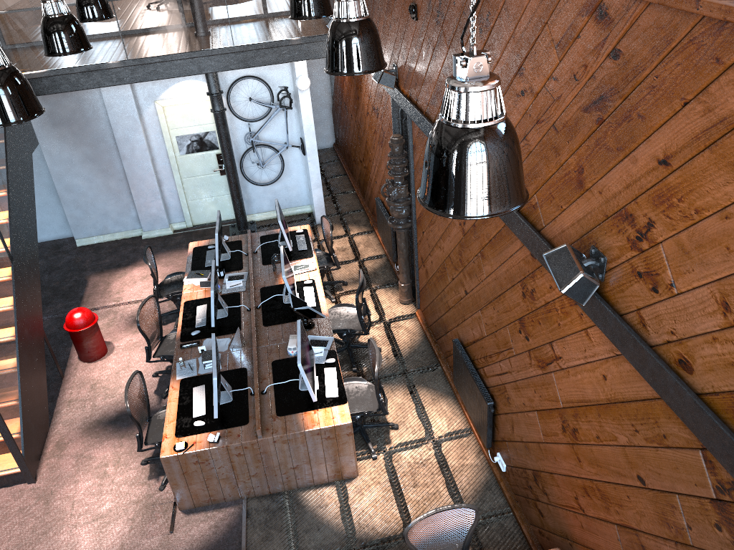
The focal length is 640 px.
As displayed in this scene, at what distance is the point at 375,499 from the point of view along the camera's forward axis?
5999 mm

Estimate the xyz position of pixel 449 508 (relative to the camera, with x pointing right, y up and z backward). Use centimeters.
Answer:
(60, -169, -459)

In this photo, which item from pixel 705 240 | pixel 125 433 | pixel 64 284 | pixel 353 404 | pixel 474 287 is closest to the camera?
pixel 705 240

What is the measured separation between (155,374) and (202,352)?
135 cm

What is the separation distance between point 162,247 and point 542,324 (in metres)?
7.78

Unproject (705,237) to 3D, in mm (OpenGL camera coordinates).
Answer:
(1398, 155, -2624)

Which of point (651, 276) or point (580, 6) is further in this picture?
point (580, 6)

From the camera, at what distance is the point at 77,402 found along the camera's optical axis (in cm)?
750

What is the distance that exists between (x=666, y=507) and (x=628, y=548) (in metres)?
0.67

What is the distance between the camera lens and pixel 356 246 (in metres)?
10.2

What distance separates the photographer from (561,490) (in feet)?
15.3

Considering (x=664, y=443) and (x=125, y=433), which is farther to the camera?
(x=125, y=433)

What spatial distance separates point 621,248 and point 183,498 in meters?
4.64

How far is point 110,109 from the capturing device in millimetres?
9810

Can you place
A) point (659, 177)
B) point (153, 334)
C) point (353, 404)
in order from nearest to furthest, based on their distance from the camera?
point (659, 177)
point (353, 404)
point (153, 334)

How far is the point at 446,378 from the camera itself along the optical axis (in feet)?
24.1

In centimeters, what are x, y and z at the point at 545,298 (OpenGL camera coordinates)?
(122, -16, -434)

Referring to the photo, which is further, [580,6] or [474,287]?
[474,287]

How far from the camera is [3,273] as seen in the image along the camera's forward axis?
264 inches

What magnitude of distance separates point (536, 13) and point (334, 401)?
386 centimetres

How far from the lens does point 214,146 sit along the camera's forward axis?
10593 millimetres

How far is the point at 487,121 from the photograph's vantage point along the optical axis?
233 cm

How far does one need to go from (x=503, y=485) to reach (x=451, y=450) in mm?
676
